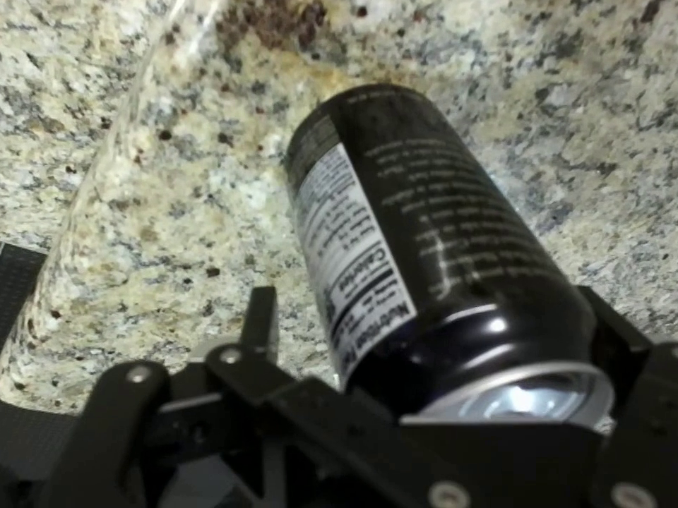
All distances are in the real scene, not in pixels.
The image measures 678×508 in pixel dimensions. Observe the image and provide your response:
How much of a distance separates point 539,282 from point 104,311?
0.19m

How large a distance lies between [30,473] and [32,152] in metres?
2.24

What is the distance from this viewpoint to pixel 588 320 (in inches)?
4.98

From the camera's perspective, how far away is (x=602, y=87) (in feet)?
0.70

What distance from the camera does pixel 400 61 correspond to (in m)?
0.18

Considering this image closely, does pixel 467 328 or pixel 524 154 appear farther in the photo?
pixel 524 154

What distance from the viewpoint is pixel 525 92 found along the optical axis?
20.7 cm

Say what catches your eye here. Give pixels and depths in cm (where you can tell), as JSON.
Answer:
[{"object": "black can", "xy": [434, 233], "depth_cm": 13.2}, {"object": "white nutrition panel", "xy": [353, 255]}]

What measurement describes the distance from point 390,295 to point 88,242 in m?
0.14

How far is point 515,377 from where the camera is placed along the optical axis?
11.0 centimetres

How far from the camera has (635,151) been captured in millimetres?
244

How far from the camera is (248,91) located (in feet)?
0.58

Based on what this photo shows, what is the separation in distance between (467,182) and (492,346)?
55mm

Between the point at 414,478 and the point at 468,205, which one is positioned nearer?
the point at 414,478

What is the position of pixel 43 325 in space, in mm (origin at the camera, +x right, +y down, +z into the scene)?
(-134, 33, 231)

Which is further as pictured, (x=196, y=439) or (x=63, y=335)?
(x=63, y=335)

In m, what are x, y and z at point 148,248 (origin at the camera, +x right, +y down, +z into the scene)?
(-0.079, -0.003, 0.214)

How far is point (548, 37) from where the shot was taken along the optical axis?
192 mm
